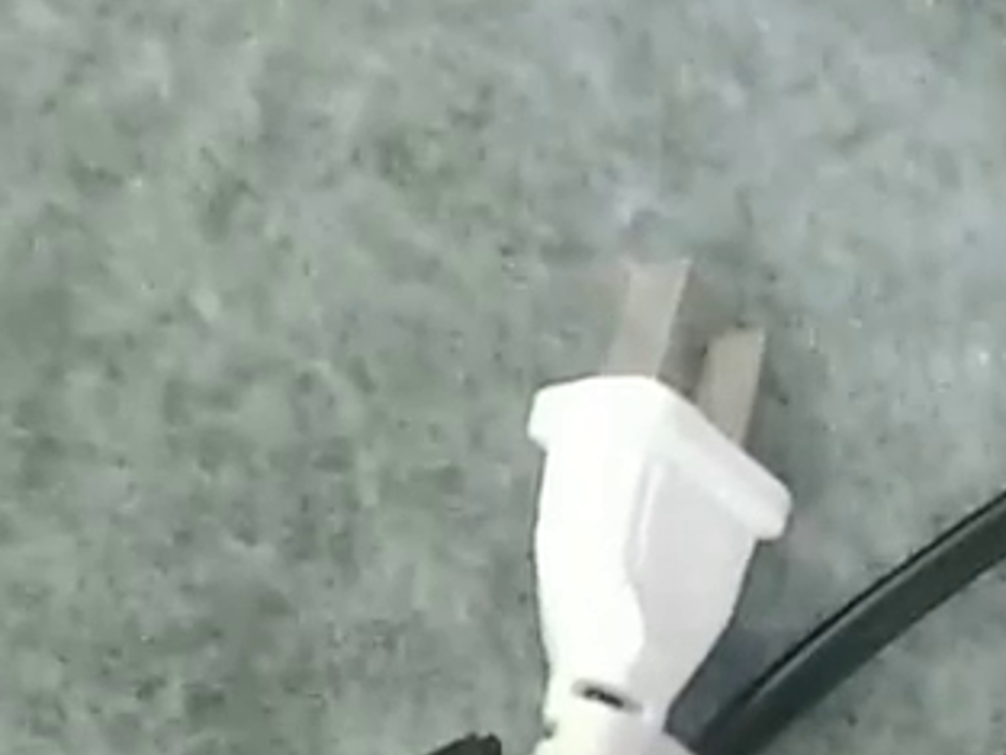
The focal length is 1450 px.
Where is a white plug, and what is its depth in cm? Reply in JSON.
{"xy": [657, 509], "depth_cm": 11.8}
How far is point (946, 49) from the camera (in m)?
0.135
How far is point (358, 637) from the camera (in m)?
0.137
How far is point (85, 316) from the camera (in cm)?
13.3
